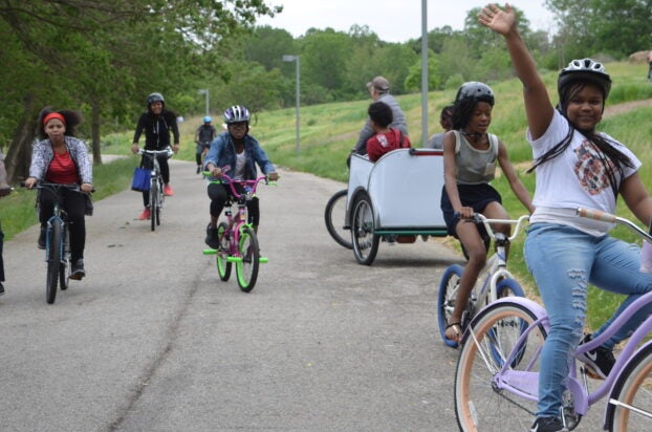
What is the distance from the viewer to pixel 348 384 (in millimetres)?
6980

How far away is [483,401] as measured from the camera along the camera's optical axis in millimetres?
5392

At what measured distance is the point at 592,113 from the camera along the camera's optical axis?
15.6 feet

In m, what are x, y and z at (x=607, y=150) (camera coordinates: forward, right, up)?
(4.77, 1.16, 0.27)

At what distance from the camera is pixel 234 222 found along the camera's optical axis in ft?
36.8

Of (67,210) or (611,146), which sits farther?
(67,210)

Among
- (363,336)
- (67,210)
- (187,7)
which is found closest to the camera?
(363,336)

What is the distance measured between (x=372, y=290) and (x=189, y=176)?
2837cm

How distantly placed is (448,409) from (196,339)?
2635 millimetres

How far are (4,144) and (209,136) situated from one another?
579 inches

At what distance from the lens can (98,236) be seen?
16.7 metres

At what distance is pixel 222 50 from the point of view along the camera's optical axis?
31.7 m

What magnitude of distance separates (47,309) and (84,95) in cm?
2761

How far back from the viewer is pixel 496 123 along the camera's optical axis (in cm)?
3969

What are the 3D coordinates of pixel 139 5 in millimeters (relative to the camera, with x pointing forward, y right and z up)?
(23087, -3673, 4150)

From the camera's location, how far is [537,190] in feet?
16.3

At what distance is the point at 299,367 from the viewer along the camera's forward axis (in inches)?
294

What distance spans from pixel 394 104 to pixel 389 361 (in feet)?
20.1

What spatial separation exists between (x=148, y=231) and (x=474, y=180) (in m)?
10.1

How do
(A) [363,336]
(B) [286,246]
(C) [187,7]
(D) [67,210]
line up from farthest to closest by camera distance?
(C) [187,7] → (B) [286,246] → (D) [67,210] → (A) [363,336]

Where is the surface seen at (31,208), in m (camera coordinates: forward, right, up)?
(22.81, -5.72, 0.15)

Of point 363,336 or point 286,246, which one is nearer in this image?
point 363,336

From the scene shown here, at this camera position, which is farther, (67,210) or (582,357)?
(67,210)
